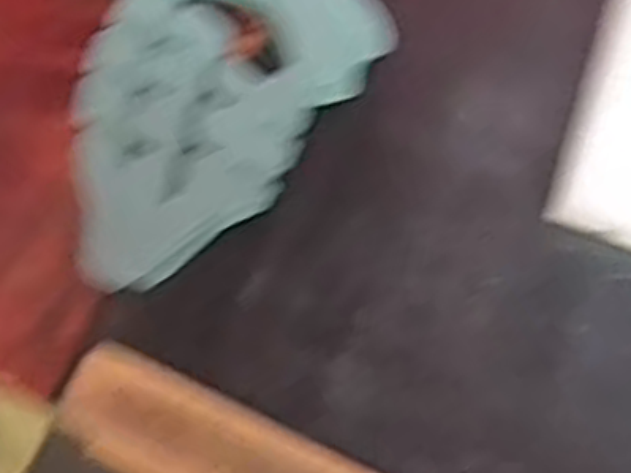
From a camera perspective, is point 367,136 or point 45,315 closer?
point 45,315

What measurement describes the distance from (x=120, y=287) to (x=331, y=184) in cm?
11.2

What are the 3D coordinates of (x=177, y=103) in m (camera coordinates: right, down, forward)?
(-0.068, -0.066, 0.525)

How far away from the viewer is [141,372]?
45.7 centimetres

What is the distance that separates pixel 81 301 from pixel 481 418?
0.187 m

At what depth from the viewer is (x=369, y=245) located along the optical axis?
504mm

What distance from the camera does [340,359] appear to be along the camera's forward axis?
498mm

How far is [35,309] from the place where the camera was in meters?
0.483

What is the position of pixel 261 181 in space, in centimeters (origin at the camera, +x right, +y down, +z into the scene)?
(-2.6, -2.6, 51.2)

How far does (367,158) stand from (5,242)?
0.179m

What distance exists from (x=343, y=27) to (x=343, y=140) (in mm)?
61

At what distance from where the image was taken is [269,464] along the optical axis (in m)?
0.443

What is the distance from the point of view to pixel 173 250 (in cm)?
49.7

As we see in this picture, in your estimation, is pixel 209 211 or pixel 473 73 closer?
pixel 209 211

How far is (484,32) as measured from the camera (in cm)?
57.2

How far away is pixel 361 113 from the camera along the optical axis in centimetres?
53.6

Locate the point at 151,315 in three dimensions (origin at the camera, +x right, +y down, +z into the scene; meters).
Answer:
(-0.077, 0.037, 0.498)

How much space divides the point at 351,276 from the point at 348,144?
2.72 inches

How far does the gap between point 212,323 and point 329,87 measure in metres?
0.131

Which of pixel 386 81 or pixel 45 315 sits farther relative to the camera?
pixel 386 81

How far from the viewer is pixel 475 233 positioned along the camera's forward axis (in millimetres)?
514
